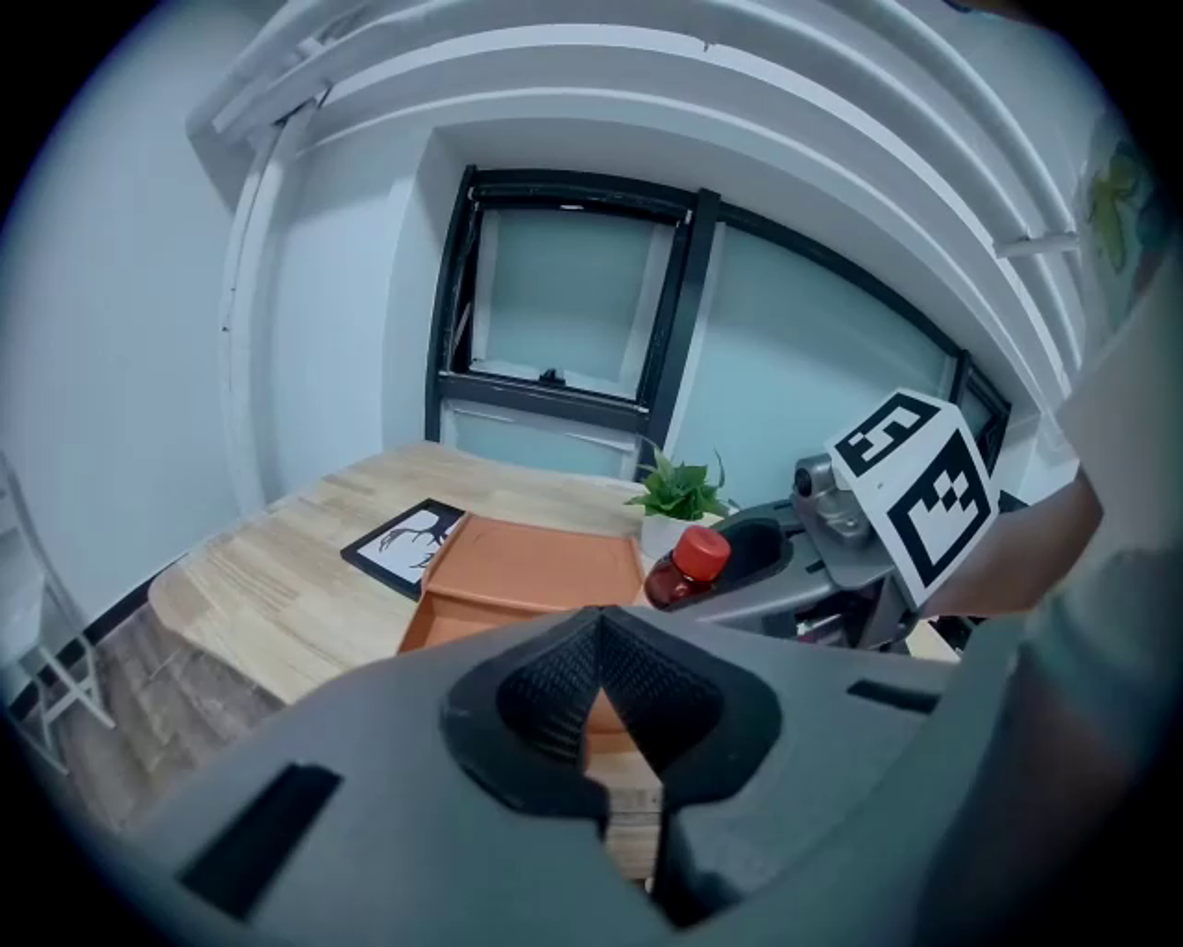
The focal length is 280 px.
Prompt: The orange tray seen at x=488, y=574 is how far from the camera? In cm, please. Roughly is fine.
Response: Somewhere near 29 cm.

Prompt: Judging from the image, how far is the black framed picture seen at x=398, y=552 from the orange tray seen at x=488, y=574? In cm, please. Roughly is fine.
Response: The distance is about 18 cm.

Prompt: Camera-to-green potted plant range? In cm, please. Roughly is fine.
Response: 44 cm.

